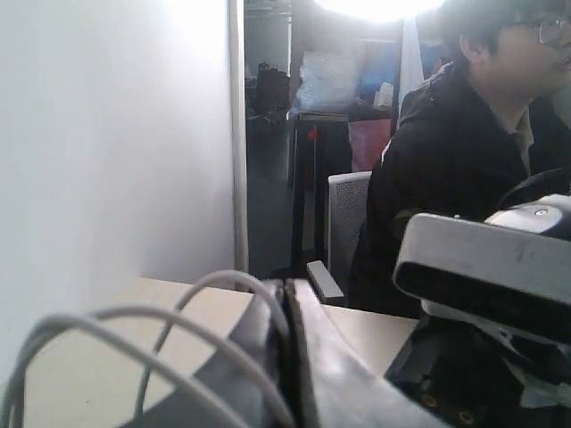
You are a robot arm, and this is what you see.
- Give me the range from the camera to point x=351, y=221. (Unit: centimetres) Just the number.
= 134.2
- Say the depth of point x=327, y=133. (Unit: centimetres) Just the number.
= 257.6
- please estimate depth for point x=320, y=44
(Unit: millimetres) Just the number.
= 3388
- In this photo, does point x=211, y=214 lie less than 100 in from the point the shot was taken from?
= Yes.
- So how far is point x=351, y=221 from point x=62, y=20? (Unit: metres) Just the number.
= 0.920
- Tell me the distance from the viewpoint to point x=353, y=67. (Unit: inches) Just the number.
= 132.7
